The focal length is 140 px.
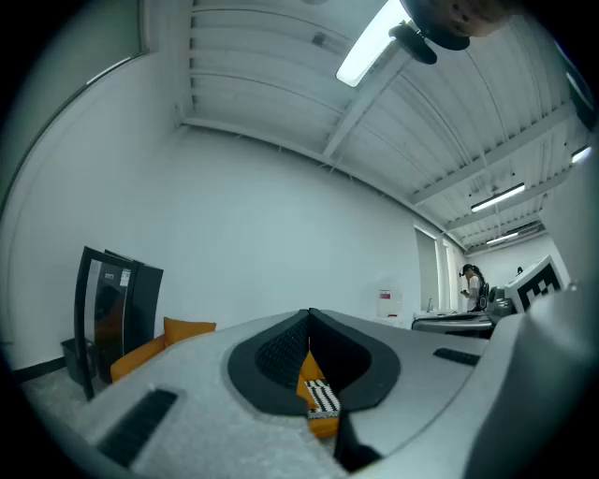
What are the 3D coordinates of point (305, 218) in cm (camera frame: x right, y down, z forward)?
(4.4, -22.0, 144.5)

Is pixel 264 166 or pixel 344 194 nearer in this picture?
pixel 264 166

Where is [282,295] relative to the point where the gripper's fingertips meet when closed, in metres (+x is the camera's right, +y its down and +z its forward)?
(-0.173, 0.425, 1.055)

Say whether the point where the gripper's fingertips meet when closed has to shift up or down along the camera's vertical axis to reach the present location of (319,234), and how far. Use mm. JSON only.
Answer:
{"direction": "up", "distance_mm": 109}

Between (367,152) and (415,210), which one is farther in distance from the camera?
(415,210)

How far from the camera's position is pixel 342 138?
1.32m

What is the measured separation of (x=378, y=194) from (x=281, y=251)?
1.80 metres

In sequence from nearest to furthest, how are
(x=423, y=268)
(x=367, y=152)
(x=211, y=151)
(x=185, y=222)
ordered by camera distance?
(x=185, y=222) < (x=211, y=151) < (x=367, y=152) < (x=423, y=268)

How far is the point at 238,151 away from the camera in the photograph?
1383 millimetres

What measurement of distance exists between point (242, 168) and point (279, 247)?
928 millimetres

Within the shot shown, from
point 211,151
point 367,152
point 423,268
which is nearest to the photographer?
point 211,151

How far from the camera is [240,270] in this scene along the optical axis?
43.29 inches

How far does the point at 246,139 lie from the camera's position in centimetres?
146.5

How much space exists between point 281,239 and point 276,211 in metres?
0.28

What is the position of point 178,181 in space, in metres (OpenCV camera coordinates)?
(-1.211, -0.580, 1.073)

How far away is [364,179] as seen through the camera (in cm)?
177.7

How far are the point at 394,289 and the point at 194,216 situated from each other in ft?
6.91

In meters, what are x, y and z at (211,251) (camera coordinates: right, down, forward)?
(-0.749, 0.095, 1.056)

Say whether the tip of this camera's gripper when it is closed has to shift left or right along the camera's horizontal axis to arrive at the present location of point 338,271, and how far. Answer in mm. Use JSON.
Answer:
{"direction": "right", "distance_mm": 372}

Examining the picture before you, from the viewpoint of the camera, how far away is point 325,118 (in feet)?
4.10

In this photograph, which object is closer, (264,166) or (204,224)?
(204,224)

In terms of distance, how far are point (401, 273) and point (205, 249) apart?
7.825 ft

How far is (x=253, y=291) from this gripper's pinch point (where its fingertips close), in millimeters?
1127

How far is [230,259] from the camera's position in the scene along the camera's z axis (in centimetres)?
109.7

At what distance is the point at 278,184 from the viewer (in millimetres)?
1441

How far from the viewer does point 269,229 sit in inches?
50.42

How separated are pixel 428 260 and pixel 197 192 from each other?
142.48 inches
